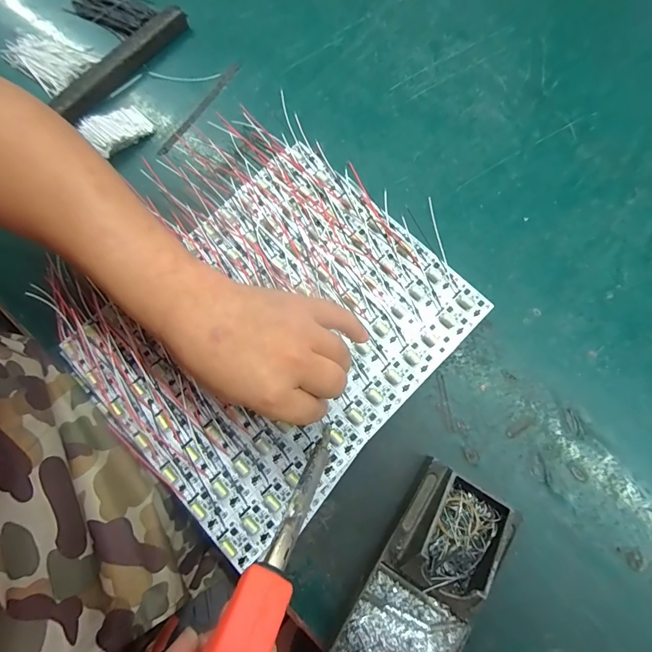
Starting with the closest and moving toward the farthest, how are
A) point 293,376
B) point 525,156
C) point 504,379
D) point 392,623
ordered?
point 293,376, point 392,623, point 504,379, point 525,156

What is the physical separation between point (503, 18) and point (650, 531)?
54.0 centimetres

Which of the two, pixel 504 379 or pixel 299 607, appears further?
pixel 504 379

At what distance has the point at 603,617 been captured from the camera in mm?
275

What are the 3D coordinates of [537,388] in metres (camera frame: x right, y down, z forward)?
(0.182, 0.054, 0.317)

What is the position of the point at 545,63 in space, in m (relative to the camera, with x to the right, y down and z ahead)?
(0.247, -0.294, 0.415)

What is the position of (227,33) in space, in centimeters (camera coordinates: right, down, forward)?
(-11.7, -34.7, 43.9)

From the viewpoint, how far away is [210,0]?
449 mm

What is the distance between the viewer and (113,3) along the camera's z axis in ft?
1.445

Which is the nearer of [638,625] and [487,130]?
[638,625]

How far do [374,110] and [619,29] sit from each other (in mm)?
311

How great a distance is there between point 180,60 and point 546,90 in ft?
1.351

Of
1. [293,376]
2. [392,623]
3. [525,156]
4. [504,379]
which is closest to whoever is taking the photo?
[293,376]

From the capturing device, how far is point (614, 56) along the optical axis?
420 mm

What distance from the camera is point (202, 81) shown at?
0.416 meters

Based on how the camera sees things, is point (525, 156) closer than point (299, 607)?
No

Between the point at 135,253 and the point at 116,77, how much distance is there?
1.048 feet

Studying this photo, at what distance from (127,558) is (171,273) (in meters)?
0.212

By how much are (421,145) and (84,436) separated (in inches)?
16.28

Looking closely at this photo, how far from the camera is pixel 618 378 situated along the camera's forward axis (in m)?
0.317

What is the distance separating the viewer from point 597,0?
1.456 feet

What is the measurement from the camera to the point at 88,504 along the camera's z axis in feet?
0.909

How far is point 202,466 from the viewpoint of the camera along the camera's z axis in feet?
0.959
